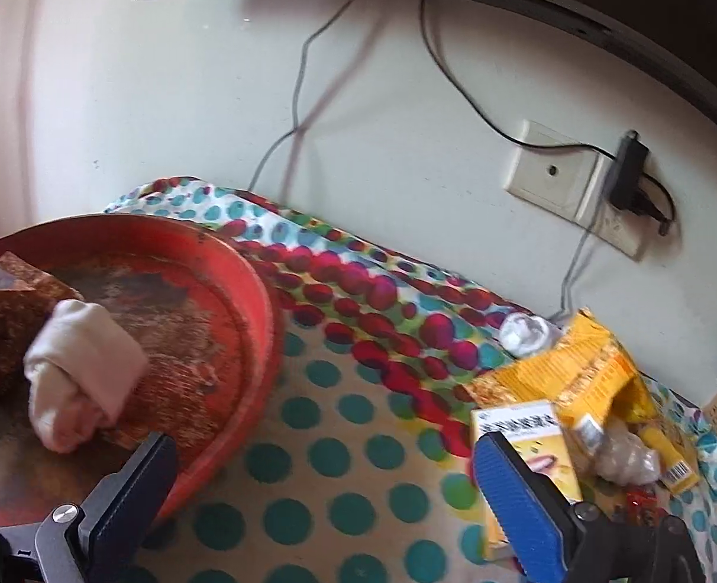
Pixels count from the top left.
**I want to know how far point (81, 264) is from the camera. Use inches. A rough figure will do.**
11 inches.

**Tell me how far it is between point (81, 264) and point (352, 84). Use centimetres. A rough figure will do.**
35 centimetres.

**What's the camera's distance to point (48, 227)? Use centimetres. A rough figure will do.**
26 centimetres.

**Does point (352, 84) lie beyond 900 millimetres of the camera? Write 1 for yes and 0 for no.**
0

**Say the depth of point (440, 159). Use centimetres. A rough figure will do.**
38 centimetres.

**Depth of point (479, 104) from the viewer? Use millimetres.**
342 millimetres.

